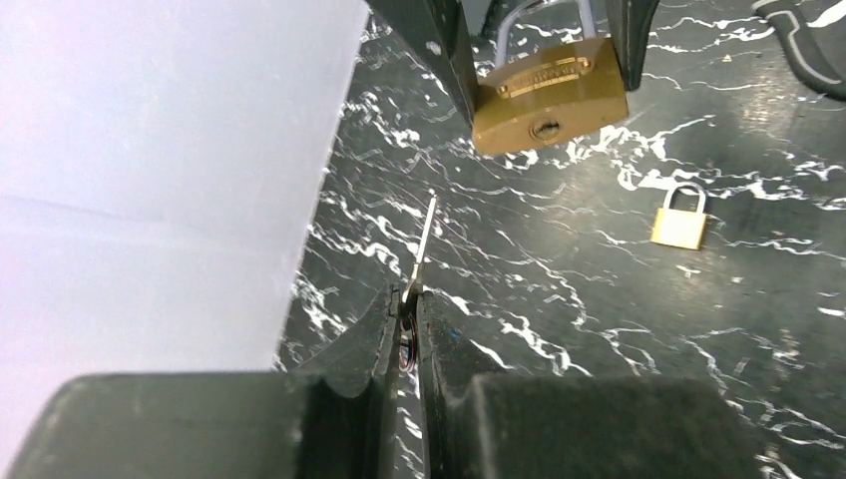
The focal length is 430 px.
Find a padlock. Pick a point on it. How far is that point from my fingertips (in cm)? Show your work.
Where the fingertips would meet: pixel (408, 295), depth ≈ 14.9 cm
Padlock: pixel (551, 97), depth ≈ 15.7 cm
Forward = object depth - fingertip depth = 15.7 - 14.9 = 0.8 cm
Right of the fingertips ≈ 5.2 cm
Down from the fingertips ≈ -7.1 cm
Straight-line distance = √(forward² + right² + down²) = √(0.8² + 5.2² + (-7.1)²) = 8.8 cm
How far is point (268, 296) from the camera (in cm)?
76.3
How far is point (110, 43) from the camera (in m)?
0.51
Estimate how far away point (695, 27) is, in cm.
38.1
